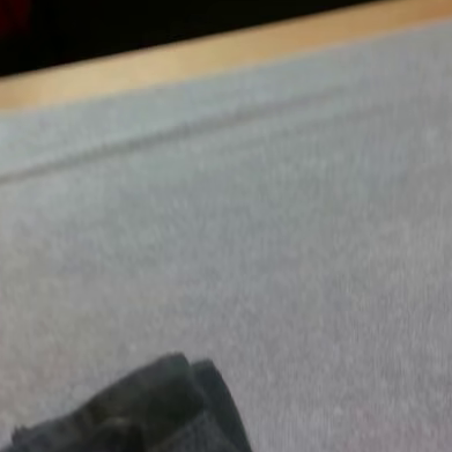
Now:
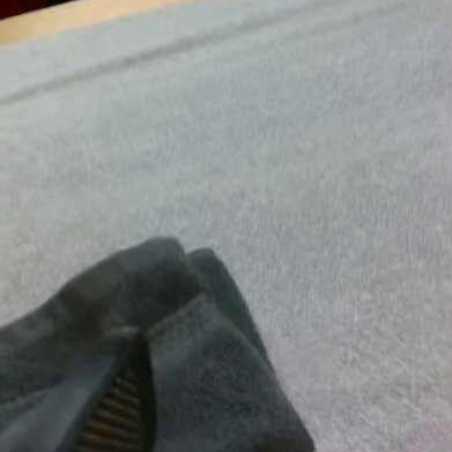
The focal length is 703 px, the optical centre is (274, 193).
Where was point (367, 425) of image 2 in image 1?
out of view
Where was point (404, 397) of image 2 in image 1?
out of view
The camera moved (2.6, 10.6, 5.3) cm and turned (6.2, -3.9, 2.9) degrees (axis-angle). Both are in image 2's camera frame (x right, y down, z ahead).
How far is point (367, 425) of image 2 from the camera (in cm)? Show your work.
In image 1: out of view, so can't triangulate
Estimated depth ≈ 25.7 cm
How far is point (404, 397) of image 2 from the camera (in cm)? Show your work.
In image 1: out of view, so can't triangulate
Estimated depth ≈ 26.1 cm
